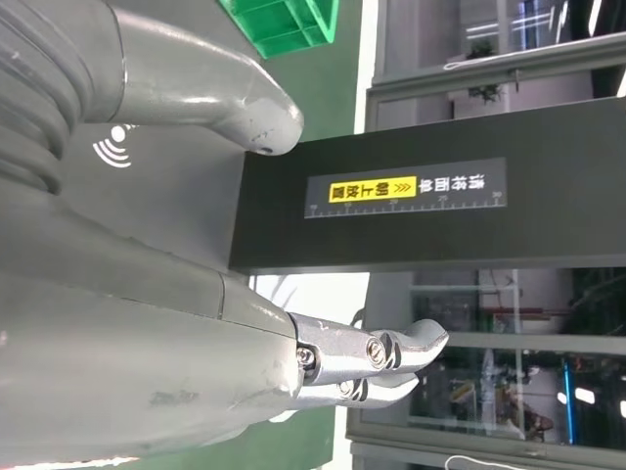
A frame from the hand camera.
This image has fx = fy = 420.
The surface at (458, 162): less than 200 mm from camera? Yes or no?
No
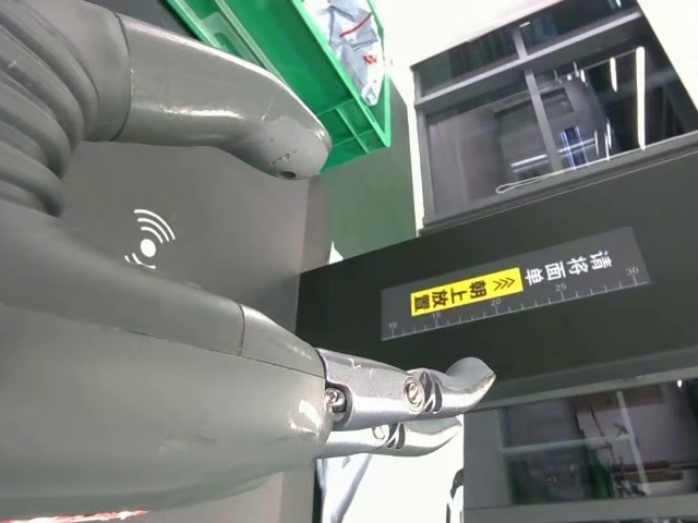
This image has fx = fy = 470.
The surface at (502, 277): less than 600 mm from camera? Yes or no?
Yes
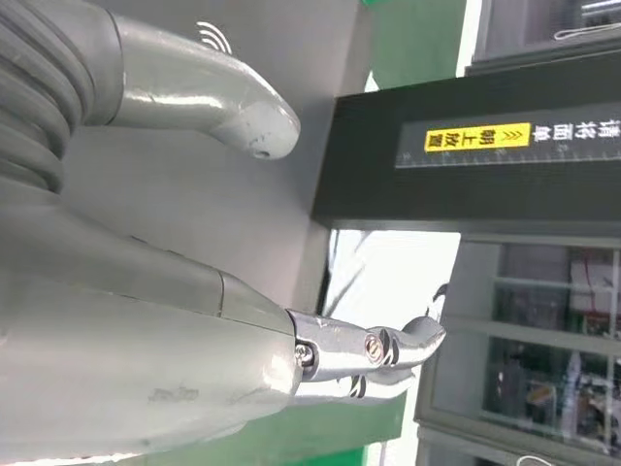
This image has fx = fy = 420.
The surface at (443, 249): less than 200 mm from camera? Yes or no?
No
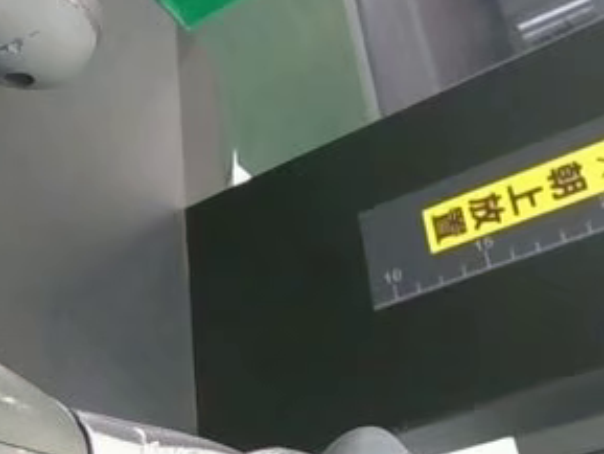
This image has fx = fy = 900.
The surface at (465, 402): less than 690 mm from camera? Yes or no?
Yes
